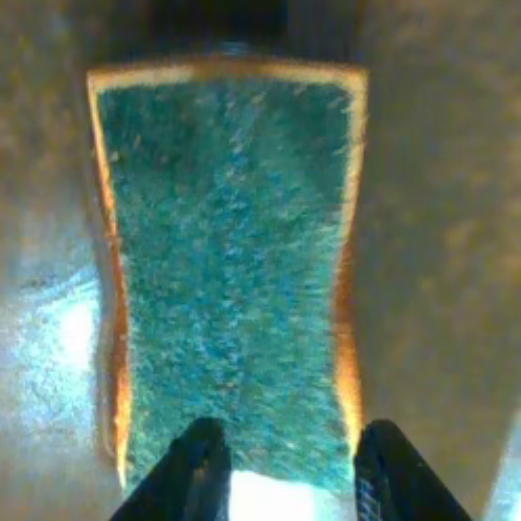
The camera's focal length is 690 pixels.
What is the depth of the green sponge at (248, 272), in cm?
13.3
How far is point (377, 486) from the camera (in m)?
0.08
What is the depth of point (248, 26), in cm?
14.8
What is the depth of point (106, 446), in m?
0.17
